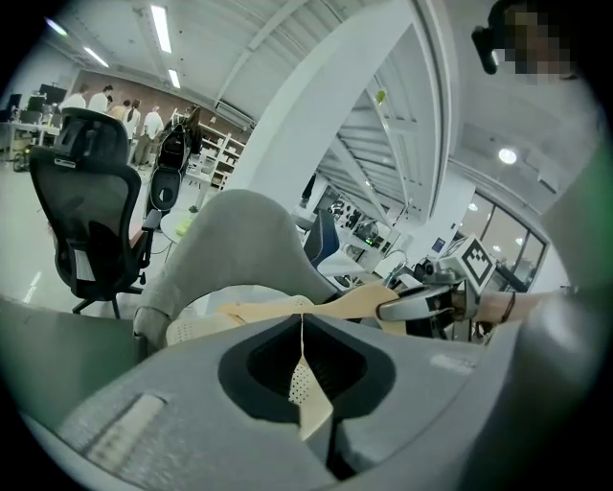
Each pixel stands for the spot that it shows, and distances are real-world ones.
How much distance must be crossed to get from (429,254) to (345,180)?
4515mm

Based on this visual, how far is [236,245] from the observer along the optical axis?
35.0 cm

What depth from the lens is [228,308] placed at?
20.3cm

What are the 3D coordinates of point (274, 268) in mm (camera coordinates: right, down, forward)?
(-90, 75, 443)

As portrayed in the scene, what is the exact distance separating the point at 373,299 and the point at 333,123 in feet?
1.944

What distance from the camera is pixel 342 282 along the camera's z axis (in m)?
2.977

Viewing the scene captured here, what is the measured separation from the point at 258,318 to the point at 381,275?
5.032m

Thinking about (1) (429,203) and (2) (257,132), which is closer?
(2) (257,132)

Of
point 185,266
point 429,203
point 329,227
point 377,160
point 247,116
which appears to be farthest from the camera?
point 247,116

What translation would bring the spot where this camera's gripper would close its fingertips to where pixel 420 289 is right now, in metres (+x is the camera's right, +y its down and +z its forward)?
(0.184, 0.020, 0.083)

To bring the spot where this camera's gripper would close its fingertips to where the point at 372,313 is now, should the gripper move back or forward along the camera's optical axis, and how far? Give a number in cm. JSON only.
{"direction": "forward", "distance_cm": 6.8}

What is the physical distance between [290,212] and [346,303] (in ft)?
1.484

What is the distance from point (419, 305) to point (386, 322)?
5.0 cm

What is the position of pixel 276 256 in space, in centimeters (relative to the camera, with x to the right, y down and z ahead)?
(-8.2, 3.8, 43.5)

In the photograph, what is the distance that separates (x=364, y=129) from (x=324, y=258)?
1044 millimetres

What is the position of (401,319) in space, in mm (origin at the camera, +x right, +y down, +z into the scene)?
(128, 99, 155)

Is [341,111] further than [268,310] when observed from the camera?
Yes

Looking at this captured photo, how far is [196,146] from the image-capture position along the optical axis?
1.153 meters

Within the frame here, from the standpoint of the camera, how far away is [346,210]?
5.421m

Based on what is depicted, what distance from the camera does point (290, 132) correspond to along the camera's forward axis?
1.282 ft

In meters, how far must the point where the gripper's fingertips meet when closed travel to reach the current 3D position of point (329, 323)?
0.025

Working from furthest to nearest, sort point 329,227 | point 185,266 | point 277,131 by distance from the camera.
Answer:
point 329,227 > point 277,131 > point 185,266

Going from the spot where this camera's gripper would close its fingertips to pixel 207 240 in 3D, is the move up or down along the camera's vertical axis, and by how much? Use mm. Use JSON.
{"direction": "up", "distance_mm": 61}

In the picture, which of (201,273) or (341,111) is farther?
(341,111)

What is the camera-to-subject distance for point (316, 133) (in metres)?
0.438

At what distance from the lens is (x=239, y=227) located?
34.5 cm

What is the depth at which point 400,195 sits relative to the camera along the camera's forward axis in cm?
163.7
